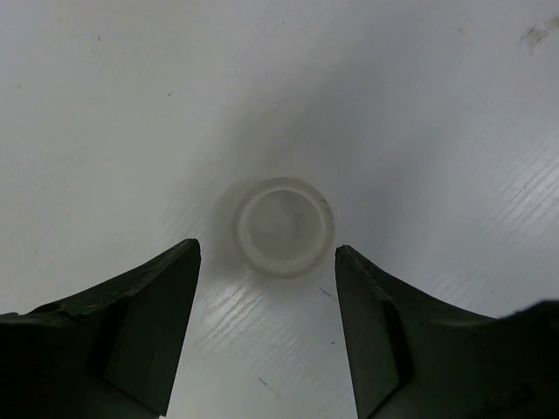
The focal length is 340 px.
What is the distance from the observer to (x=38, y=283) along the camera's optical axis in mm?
197

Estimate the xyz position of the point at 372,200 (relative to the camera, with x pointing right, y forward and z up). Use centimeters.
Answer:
(4.9, 18.1, 0.7)

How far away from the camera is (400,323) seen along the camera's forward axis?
71mm

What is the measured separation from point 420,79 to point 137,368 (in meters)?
0.18

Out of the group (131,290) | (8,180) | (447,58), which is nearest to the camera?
(131,290)

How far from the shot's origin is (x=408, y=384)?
0.219ft

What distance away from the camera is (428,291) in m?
0.18

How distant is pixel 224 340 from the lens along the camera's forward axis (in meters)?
0.19

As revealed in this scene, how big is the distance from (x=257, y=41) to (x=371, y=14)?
6.0 centimetres

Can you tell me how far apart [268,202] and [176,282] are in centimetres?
7.7

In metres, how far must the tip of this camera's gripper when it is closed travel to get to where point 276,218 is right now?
0.04

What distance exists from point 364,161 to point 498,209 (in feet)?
0.24

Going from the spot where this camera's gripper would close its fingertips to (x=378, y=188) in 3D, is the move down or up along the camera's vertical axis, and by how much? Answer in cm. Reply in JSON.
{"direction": "up", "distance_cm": 2.9}

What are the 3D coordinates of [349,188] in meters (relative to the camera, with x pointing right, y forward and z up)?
(0.037, 0.181, 0.013)

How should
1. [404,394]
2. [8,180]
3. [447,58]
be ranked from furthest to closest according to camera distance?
[8,180]
[447,58]
[404,394]

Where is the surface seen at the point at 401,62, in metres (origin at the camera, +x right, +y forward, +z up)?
(0.062, 0.174, 0.077)

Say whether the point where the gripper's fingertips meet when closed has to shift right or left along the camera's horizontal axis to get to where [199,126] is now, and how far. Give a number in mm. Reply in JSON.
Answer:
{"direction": "left", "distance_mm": 37}

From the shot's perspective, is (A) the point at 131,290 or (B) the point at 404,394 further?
(A) the point at 131,290

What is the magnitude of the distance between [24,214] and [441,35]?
0.25 meters

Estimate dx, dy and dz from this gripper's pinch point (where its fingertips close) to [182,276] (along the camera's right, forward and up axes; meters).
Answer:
(-0.030, -0.021, -0.007)

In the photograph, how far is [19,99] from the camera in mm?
188

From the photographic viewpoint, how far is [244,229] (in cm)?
18.7

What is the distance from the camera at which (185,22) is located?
0.587 ft

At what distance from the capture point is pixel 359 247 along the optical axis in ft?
0.60

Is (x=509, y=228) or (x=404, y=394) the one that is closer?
(x=404, y=394)

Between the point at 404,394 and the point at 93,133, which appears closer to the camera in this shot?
the point at 404,394

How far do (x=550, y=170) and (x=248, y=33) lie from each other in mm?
171
